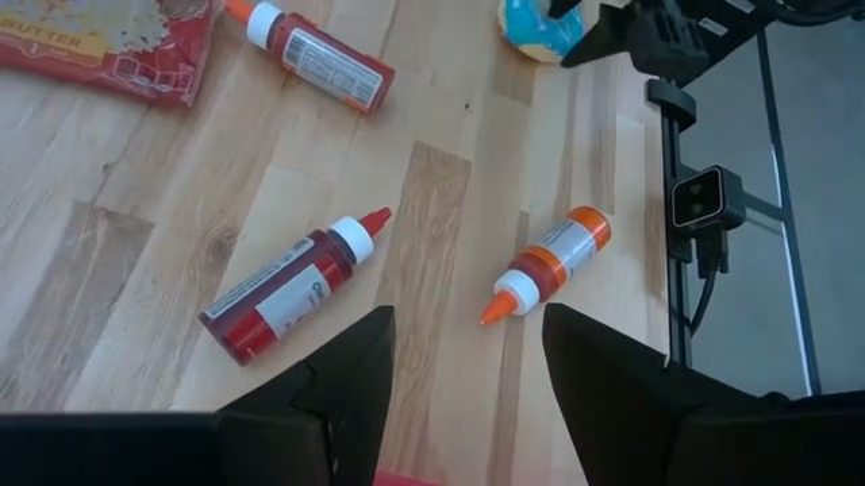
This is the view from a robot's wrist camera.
Which image direction, left or right, takes a centred tool toward the red sauce bottle located at (250, 317)?
Left
If grasping right here misses the small orange-capped bottle located at (545, 265), was the gripper too far to the right or left in the camera view?
Left
If I drag the red sauce bottle located at (250, 317) straight away from the small orange-capped bottle located at (545, 265), which way does it move in the image, right or left?
Left
